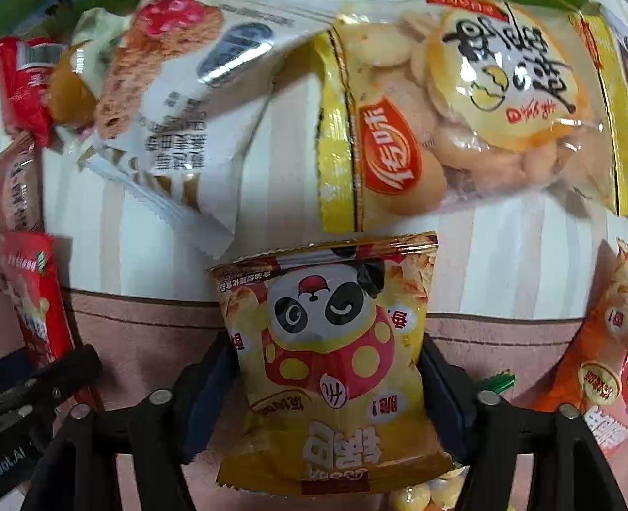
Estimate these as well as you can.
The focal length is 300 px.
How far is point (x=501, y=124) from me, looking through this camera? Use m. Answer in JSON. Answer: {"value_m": 0.073}
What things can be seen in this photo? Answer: Several colourful snack packets, a striped and pinkish cloth-like surface, and black gripper parts.
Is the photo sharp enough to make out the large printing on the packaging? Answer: Yes, the large printing is readable, though the image is a little soft.
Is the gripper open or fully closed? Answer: Partly open, fingers apart
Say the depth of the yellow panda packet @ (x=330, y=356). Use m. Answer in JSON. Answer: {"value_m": 0.078}
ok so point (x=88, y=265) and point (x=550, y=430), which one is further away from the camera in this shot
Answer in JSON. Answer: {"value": "point (x=88, y=265)"}
